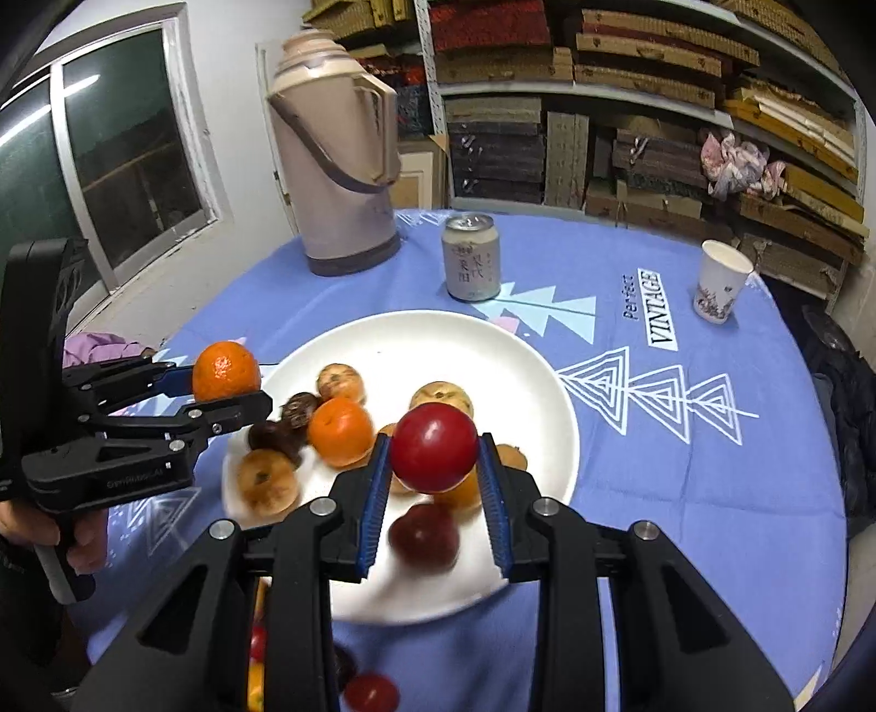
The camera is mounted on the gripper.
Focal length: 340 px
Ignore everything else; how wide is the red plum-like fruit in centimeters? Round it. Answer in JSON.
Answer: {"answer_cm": 3}
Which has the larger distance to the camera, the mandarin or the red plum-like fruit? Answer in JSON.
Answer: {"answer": "mandarin"}
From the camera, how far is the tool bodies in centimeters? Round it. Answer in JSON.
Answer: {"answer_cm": 5}
